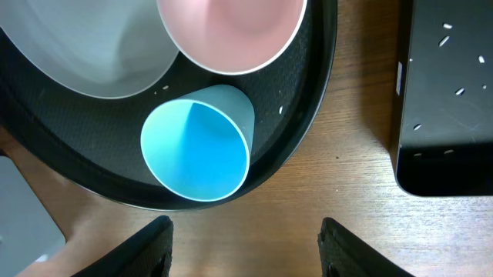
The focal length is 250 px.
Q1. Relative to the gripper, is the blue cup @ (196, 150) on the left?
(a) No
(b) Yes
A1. b

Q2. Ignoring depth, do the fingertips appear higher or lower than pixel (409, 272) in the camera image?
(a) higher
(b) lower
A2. a

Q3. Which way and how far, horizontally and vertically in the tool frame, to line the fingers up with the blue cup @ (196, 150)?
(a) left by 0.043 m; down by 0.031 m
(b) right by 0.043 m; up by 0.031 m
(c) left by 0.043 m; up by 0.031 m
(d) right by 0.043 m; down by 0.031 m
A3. a

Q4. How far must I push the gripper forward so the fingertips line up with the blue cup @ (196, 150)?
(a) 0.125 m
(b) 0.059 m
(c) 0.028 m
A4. a

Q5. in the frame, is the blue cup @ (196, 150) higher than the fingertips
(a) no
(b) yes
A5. b

